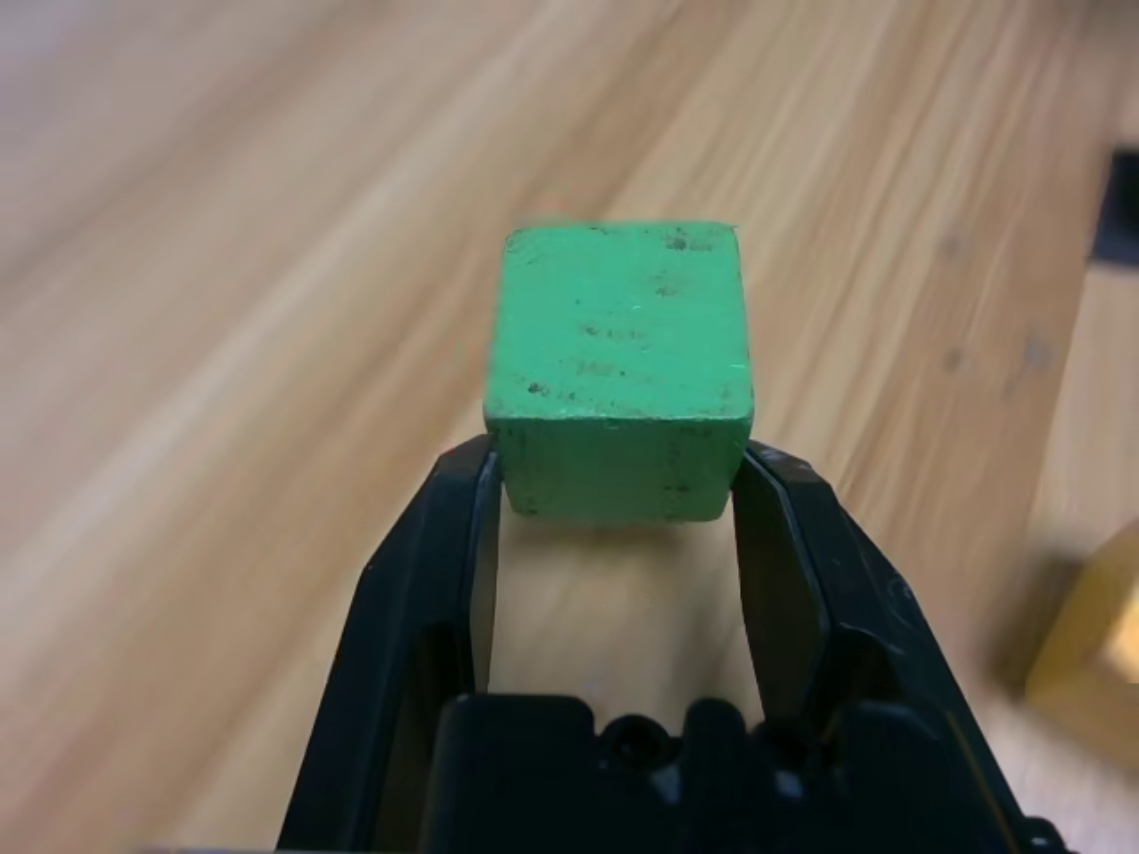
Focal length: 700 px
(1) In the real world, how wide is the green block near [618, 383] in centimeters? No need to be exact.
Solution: 4cm.
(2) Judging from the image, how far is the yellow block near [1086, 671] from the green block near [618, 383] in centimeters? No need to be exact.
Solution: 9cm.
